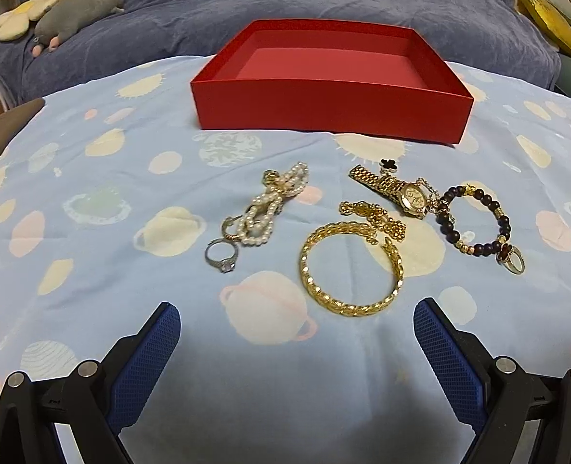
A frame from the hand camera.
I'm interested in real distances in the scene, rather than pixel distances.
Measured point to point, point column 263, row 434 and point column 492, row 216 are 207 millimetres apart.
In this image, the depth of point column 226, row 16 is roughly 673 millimetres.
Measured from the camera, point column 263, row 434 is 109 millimetres away.
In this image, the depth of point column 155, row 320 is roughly 98 millimetres.
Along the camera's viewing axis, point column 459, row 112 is 205 millimetres out.
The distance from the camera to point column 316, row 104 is 230 millimetres.
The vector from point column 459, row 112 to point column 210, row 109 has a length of 214 millimetres.
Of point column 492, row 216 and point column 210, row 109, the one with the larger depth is point column 210, row 109.
